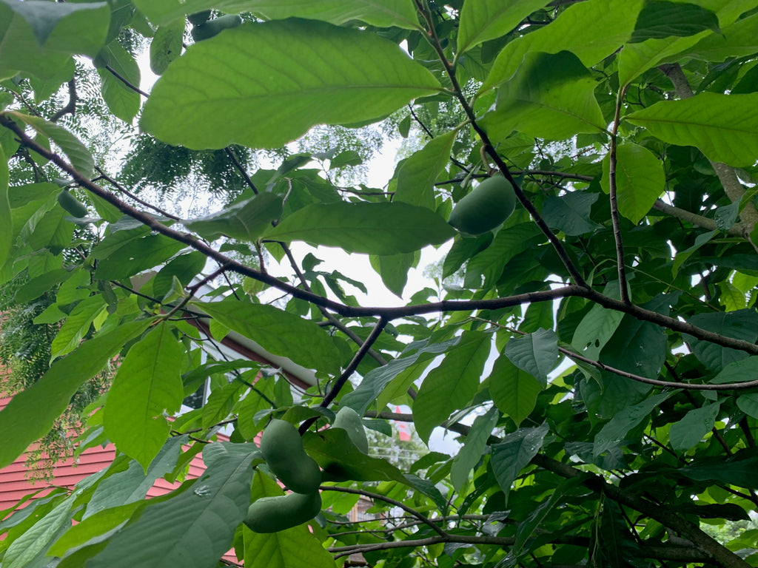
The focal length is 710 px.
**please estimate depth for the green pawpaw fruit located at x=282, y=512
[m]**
It's 0.690 m away.

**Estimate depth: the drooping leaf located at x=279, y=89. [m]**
Close to 0.625 m.

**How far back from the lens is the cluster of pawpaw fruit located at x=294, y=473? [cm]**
Looks like 67.7 cm.

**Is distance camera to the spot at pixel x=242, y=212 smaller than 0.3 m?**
No

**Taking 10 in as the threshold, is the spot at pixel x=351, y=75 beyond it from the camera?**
Yes

